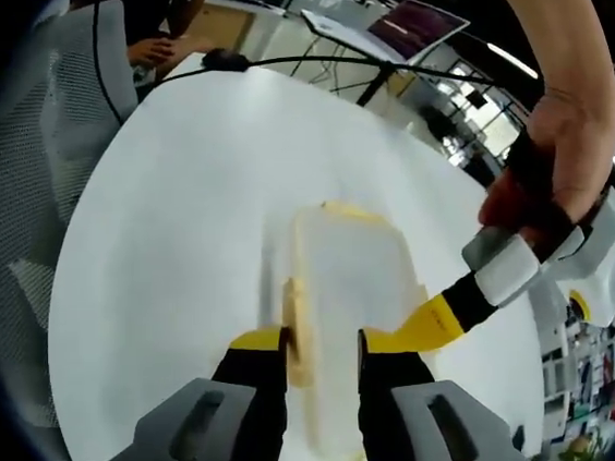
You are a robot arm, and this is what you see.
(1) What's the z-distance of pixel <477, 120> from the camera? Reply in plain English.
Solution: 368.1 cm.
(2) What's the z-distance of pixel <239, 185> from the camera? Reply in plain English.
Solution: 22.9 cm.
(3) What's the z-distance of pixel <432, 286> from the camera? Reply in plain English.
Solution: 28.9 cm.
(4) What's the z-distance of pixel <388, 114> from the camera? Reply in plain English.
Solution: 308.5 cm.
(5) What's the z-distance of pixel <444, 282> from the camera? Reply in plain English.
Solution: 30.7 cm.
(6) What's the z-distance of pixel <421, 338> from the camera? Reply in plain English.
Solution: 9.9 cm.
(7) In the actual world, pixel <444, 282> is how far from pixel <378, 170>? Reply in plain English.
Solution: Approximately 21.7 cm.
